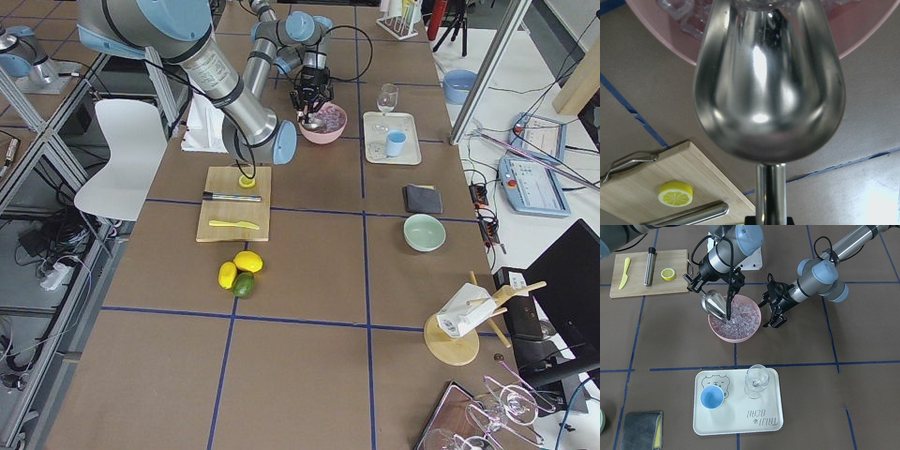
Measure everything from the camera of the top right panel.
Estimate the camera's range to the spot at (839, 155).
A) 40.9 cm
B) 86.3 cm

A) 40.9 cm

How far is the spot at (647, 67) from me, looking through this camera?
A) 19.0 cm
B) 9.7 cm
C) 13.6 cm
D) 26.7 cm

D) 26.7 cm

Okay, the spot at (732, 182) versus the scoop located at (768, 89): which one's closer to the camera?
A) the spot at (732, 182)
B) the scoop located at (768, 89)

B) the scoop located at (768, 89)

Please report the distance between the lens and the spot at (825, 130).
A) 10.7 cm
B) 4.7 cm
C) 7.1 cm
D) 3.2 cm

A) 10.7 cm

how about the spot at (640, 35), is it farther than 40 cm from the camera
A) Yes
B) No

B) No

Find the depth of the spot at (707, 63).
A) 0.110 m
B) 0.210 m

A) 0.110 m

